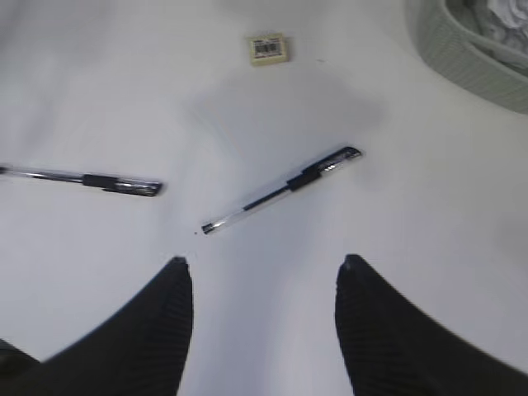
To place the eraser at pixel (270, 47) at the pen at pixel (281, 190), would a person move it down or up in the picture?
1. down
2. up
1.
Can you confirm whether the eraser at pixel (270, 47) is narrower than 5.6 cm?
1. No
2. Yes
2.
